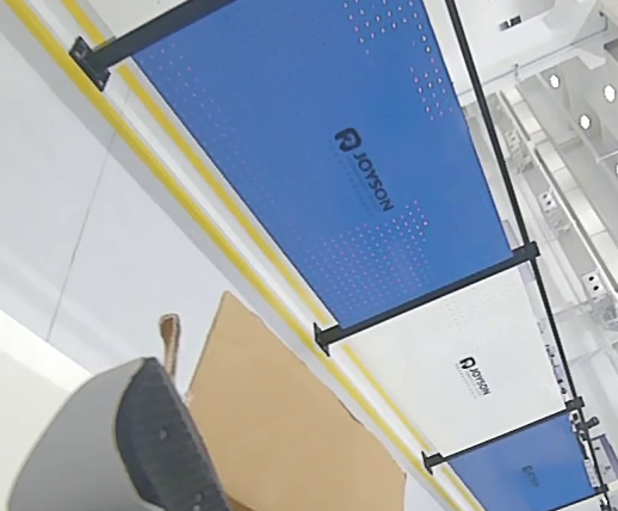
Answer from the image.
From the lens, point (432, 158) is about 2.31 metres away.
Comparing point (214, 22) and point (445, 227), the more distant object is point (445, 227).
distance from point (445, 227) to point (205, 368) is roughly 2.24 metres
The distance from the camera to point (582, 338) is 7.30 metres.
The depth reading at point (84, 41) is 2.17 metres.
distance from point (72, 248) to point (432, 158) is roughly 1.32 metres
